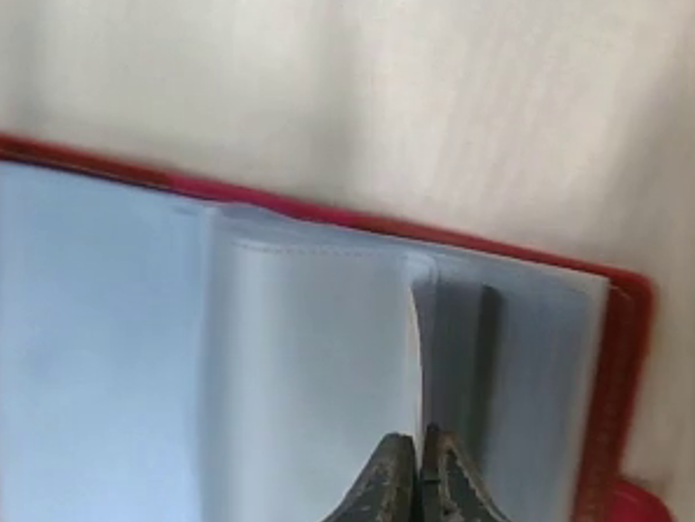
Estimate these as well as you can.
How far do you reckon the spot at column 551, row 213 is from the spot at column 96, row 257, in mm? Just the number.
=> 105
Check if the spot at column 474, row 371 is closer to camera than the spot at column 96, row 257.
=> Yep
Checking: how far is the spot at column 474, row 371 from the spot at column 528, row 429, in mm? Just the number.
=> 15
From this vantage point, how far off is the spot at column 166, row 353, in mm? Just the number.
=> 207
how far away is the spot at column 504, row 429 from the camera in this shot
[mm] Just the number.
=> 175
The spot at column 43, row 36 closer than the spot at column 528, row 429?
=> Nope
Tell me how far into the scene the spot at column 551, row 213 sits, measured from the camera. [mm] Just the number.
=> 163
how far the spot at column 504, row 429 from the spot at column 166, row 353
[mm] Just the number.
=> 78
